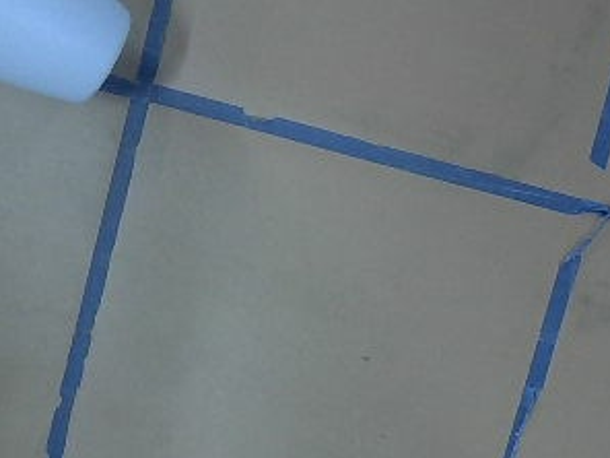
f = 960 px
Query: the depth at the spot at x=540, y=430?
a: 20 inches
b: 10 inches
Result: a
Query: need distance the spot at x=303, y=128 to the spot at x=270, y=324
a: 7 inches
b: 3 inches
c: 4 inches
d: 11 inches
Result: c
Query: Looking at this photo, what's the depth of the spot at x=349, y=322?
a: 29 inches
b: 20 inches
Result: b
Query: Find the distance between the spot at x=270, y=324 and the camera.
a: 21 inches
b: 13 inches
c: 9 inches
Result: a
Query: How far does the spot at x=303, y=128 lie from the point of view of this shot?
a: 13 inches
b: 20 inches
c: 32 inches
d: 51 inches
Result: b
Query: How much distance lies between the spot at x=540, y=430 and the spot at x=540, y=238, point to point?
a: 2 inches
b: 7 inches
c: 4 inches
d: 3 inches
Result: c
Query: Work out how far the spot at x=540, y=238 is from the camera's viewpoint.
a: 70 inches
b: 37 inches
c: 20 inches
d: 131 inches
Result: c
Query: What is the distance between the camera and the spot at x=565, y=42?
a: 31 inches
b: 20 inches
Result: b
